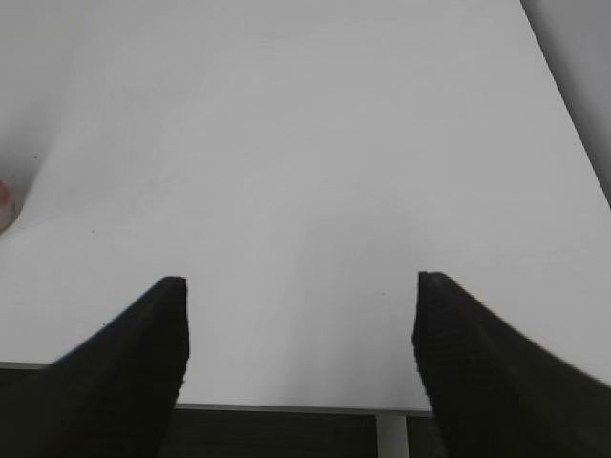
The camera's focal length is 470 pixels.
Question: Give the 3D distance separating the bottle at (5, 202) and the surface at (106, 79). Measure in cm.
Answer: 18.6 cm

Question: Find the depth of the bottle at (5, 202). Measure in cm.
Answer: 41.5 cm

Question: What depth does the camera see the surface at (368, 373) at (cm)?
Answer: 34.5 cm

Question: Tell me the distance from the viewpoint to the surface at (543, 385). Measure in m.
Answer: 0.072 m

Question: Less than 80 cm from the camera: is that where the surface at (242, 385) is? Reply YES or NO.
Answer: YES

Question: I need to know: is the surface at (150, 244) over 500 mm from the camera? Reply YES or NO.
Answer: NO

